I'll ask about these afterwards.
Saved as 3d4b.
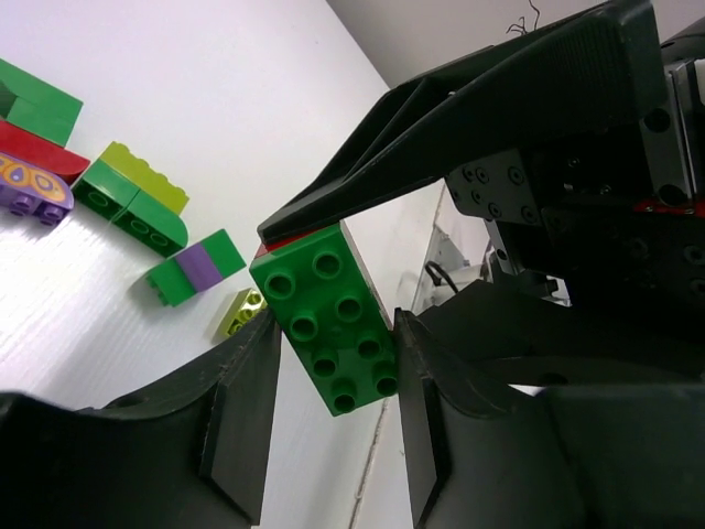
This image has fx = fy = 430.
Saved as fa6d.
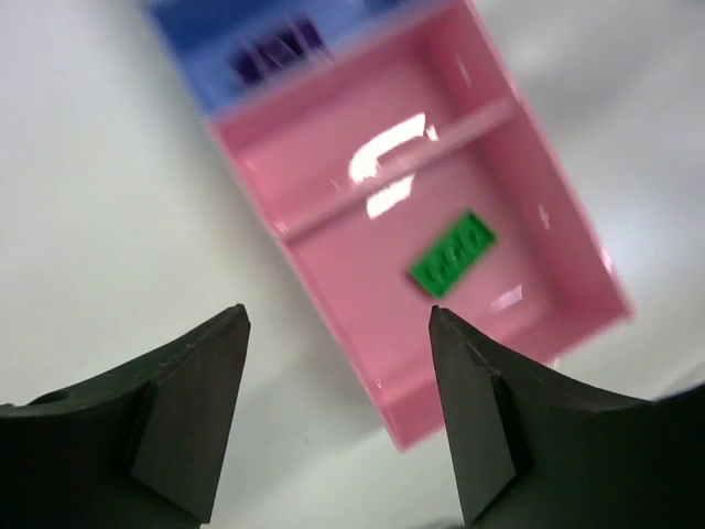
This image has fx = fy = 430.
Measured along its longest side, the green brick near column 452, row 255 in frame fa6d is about 6.4 centimeters.
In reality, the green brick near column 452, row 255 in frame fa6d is 3.2 centimeters wide.
